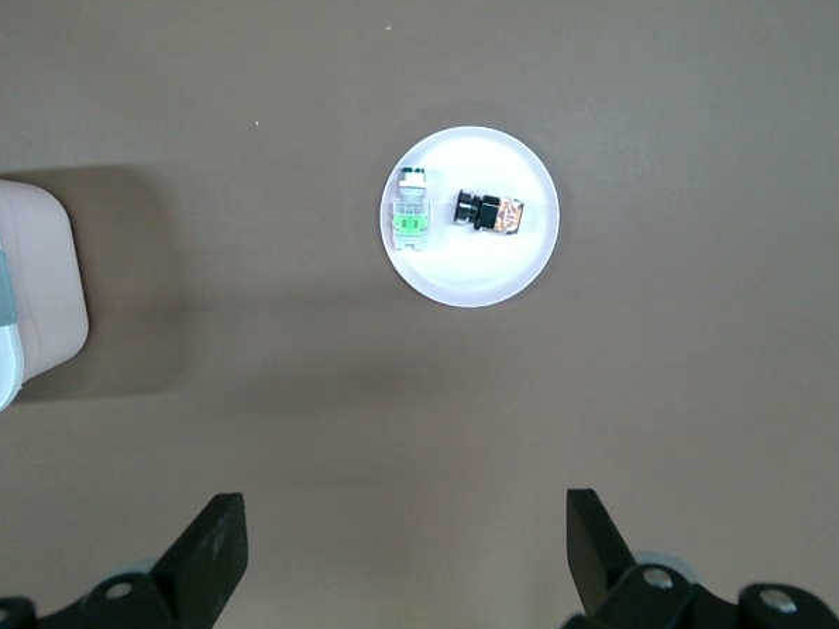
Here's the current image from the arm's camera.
Alignment to the white plate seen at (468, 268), two components please: lateral and vertical. (Unit: cm)
=> I'd say 4.4 cm to the right and 4.7 cm up.
What's the distance to the white plate from the camera position in cm?
=> Roughly 58.8 cm.
